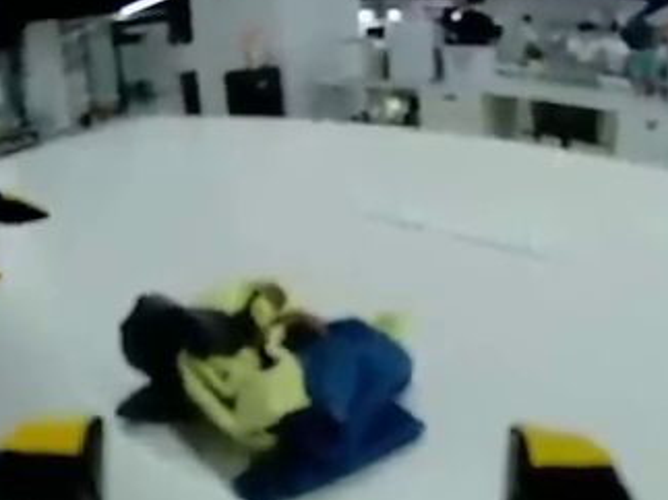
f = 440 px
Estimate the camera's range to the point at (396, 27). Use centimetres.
235 centimetres
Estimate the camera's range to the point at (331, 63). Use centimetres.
292 centimetres
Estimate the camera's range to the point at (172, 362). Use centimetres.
29 centimetres
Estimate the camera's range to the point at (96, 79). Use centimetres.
503 centimetres
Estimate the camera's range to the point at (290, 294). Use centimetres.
45 centimetres
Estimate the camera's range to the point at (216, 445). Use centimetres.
28 centimetres
